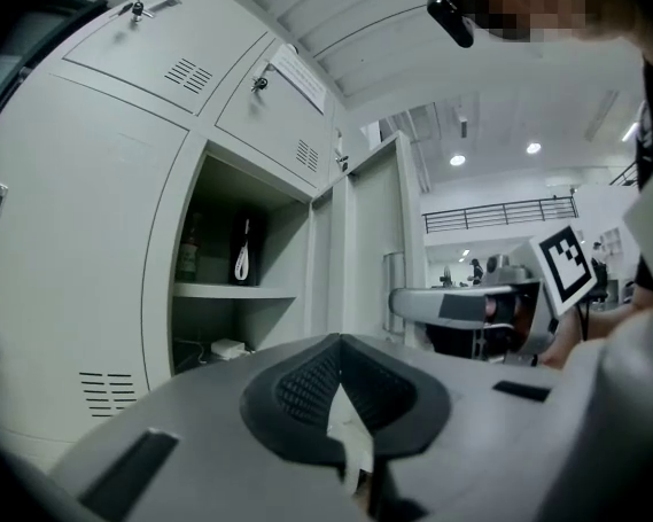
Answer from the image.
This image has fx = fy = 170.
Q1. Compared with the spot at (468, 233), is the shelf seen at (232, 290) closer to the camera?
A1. Yep.

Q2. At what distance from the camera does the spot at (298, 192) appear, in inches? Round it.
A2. 14 in.

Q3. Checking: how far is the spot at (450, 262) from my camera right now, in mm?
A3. 5435 mm.

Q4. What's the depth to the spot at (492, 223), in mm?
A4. 4049 mm.

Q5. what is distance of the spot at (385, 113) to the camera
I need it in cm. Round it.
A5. 118 cm.

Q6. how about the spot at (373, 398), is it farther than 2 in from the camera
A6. Yep.

